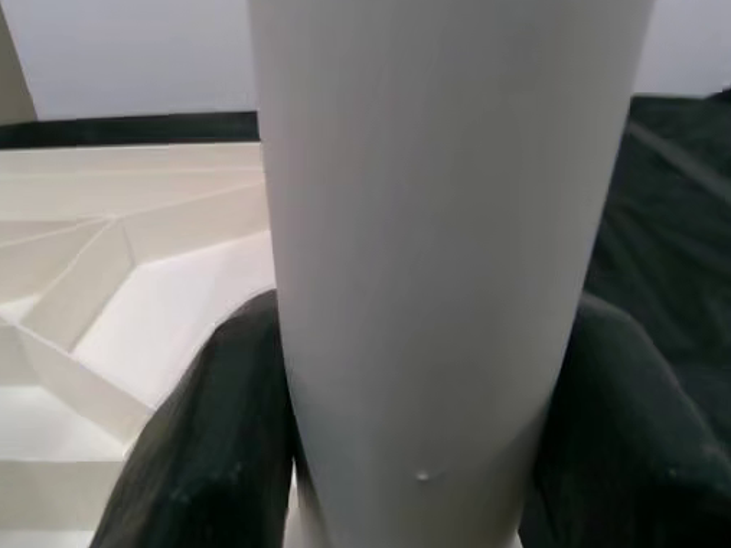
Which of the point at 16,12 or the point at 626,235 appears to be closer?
the point at 626,235

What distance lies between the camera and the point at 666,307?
0.277m

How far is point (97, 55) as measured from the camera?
1.744 ft

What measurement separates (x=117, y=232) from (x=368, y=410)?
0.293m

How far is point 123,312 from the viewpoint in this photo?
268 millimetres

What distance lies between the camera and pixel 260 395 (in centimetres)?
6.3

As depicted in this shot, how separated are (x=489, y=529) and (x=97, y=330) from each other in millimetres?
227

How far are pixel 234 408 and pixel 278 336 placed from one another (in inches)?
0.49

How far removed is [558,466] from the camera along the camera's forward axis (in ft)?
0.226

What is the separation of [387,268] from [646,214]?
0.365m

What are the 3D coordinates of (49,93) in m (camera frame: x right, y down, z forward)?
(-0.310, -0.177, 0.553)

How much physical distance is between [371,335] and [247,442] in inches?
0.64

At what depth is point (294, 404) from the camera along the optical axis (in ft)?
0.227

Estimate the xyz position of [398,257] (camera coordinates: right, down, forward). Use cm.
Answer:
(0.3, -0.2, 5.3)

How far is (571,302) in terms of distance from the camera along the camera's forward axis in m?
0.061

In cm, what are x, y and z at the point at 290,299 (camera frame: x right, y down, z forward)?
(-0.8, 0.3, 6.2)

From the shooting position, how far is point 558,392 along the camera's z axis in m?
0.069

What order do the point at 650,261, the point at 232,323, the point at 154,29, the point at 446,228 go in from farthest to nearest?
1. the point at 154,29
2. the point at 650,261
3. the point at 232,323
4. the point at 446,228

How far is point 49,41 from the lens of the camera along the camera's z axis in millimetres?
529

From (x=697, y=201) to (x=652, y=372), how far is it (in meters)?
0.383

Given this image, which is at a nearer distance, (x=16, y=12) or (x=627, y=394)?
(x=627, y=394)

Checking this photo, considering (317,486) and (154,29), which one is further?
(154,29)

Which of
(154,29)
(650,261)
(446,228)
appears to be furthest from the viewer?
(154,29)
